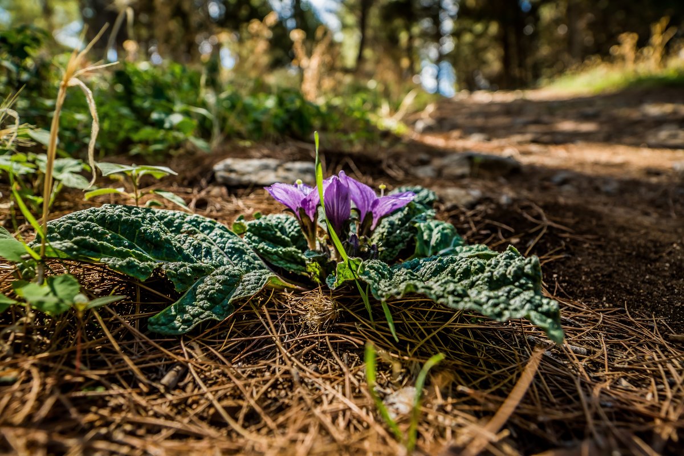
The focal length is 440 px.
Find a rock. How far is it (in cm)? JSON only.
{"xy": [262, 171], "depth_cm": 47.3}
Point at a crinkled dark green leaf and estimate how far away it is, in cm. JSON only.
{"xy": [472, 285], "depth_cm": 23.3}
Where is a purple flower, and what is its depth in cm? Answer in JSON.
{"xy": [373, 202], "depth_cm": 28.3}
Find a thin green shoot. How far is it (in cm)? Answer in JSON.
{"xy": [342, 248], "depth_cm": 23.7}
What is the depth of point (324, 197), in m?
0.271
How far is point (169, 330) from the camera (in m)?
0.231
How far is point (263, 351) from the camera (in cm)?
24.2
